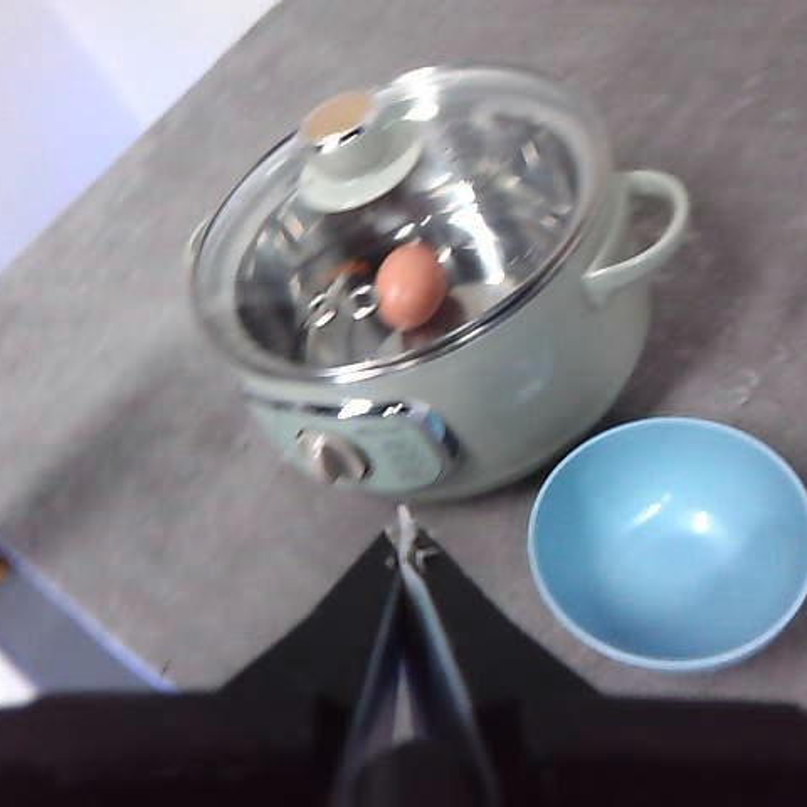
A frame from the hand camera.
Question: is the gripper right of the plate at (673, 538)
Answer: no

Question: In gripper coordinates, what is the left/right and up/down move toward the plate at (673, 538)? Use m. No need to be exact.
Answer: right by 0.13 metres and down by 0.13 metres

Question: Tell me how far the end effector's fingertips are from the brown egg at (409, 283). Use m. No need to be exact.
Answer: 0.33 metres

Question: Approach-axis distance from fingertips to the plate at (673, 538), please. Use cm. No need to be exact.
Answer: 21 centimetres

